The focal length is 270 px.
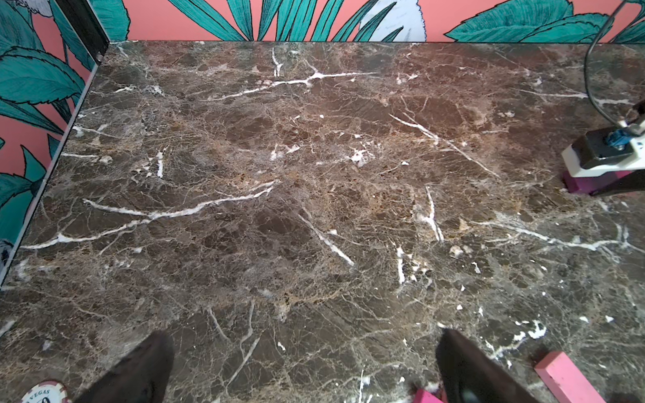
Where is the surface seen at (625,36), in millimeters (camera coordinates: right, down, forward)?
(627, -323, 605)

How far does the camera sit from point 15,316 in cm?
25.2

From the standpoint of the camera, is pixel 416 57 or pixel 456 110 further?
pixel 416 57

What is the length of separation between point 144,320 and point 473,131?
48.1 centimetres

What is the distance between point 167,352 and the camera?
9.3 cm

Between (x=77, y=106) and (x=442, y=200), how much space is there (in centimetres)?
58.5

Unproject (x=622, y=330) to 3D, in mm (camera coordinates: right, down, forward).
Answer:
(313, 126, 320)

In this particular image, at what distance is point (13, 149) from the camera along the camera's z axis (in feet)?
1.044

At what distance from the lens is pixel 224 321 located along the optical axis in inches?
10.75

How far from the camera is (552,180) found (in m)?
0.399

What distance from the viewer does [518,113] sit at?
0.455 metres

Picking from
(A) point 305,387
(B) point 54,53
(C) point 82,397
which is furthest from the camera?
(B) point 54,53

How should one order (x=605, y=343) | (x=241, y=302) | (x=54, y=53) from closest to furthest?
(x=241, y=302)
(x=605, y=343)
(x=54, y=53)

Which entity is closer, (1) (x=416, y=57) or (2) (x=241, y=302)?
(2) (x=241, y=302)

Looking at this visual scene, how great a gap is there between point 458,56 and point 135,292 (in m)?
0.601

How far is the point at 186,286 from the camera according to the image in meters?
0.283

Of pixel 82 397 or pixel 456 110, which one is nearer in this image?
pixel 82 397

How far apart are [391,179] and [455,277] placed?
130mm

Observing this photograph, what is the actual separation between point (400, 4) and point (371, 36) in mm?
68

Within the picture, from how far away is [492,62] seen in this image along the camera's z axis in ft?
1.673

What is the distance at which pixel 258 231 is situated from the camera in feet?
1.048

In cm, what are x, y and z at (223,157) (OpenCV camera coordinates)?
(-13.4, -5.6, 36.0)

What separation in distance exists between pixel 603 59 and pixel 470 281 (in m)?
0.543
